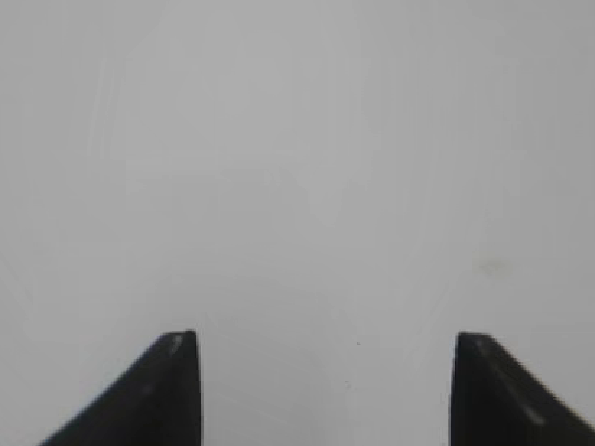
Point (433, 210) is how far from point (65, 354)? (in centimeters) About 19.2cm.
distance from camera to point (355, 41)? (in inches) About 18.2in.
